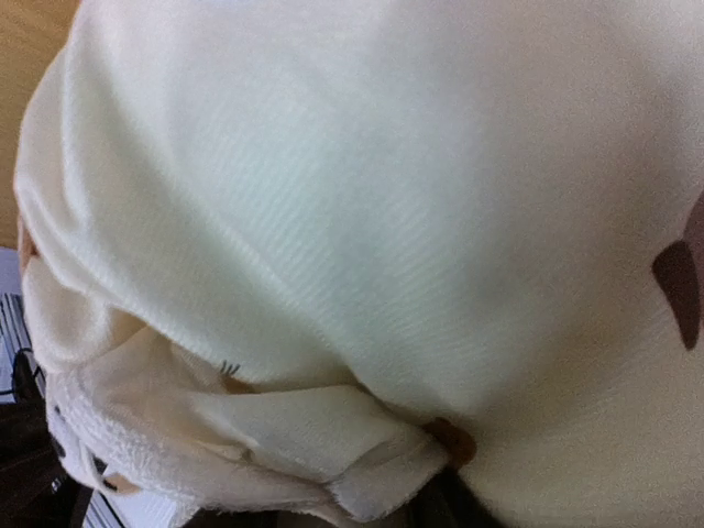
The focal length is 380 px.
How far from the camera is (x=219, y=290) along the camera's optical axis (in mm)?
78

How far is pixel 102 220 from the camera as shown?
0.246ft

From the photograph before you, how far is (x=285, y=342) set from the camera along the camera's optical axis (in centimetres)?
7.9

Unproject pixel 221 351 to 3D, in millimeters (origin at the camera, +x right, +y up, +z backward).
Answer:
(-26, -19, -77)

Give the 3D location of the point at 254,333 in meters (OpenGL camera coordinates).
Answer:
(-0.019, -0.015, -0.078)

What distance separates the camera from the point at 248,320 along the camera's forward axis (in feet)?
0.256

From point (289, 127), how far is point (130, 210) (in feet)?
0.140

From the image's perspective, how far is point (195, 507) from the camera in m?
0.060

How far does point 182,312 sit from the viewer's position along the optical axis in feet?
0.252

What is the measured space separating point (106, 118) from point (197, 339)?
58 mm

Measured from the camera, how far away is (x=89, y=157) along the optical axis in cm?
7.4

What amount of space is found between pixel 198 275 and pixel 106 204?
29 millimetres

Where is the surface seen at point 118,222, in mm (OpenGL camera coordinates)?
(-52, 10, -76)

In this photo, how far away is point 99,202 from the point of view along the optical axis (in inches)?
2.95

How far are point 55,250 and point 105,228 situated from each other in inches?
0.95

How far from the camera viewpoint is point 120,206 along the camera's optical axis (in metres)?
0.076
